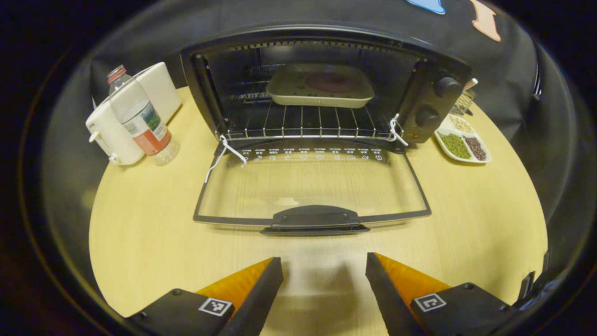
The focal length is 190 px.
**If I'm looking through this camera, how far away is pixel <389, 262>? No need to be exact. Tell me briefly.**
Maybe 0.11 m.

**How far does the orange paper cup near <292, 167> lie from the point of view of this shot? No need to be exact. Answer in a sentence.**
I can't find the orange paper cup in this picture.

